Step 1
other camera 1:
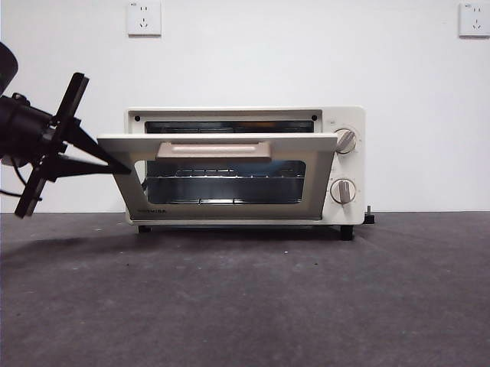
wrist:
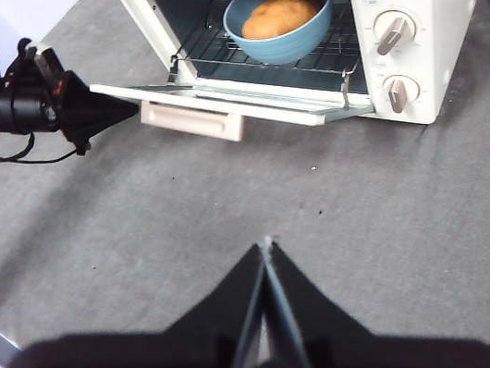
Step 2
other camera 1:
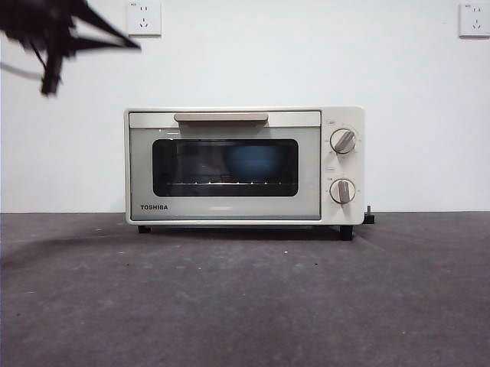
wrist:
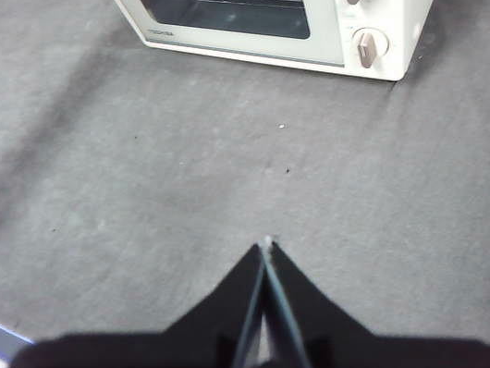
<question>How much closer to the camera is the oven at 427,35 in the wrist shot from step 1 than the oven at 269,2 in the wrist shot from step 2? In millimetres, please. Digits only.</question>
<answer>75</answer>
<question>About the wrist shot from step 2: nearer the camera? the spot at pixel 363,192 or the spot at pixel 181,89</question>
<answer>spot at pixel 363,192</answer>
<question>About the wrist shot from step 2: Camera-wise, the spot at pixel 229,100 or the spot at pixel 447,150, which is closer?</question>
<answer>spot at pixel 447,150</answer>
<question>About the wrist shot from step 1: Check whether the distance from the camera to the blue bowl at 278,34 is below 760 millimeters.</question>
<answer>yes</answer>
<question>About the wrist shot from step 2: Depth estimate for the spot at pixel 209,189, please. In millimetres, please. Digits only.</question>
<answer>478</answer>
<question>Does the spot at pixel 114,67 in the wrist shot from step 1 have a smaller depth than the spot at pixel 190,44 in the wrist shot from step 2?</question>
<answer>no</answer>
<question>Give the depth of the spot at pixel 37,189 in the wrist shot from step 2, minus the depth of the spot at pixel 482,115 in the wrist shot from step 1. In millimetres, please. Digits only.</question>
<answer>102</answer>
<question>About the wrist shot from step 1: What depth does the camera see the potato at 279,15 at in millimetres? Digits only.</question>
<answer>427</answer>
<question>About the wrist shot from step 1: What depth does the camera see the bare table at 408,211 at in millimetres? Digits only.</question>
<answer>426</answer>
